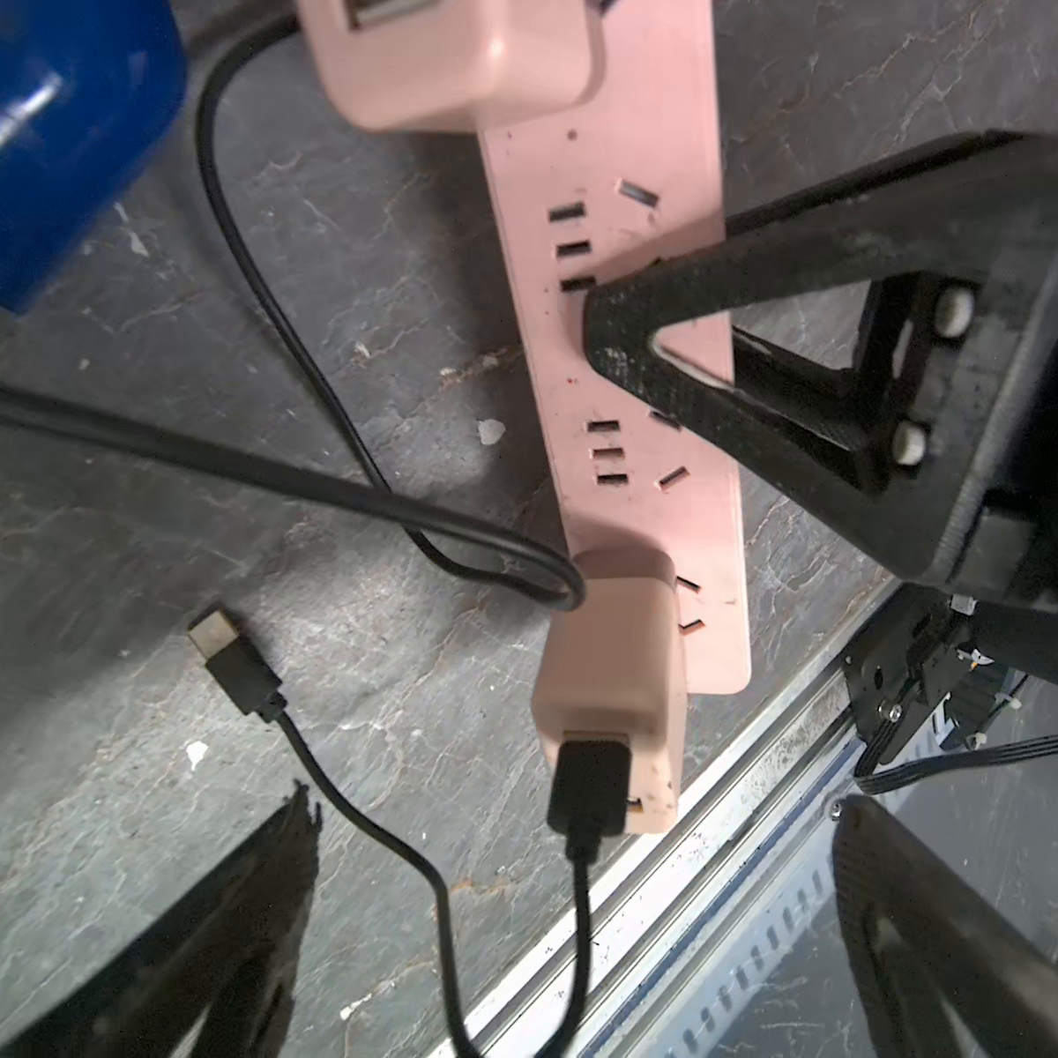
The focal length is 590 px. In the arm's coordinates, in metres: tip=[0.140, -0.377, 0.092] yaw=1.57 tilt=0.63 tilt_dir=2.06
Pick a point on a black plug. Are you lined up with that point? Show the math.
Black plug: pixel (592, 765)
Going straight down, the gripper lands at: (552, 812)
Gap right in the image ≈ 0.010 m
Gap up in the image ≈ 0.003 m
Image right, in the arm's axes = (cos(yaw), sin(yaw)) = (cos(1.57), sin(1.57)) = (0.001, 1.000)
Image up, in the arm's axes = (-sin(yaw), cos(yaw)) = (-1.000, 0.001)
Move = gap right * image right + gap up * image up = 0.010 * (0.001, 1.000) + 0.003 * (-1.000, 0.001) = (-0.003, 0.010) m
Target = tip + move = (0.140, -0.377) + (-0.003, 0.010) = (0.137, -0.367) m
Distance to move = sqrt((-0.003)^2 + 0.010^2) = 0.010 m
Lined up (within 0.02 m)? 0.010 < 0.02, so yes
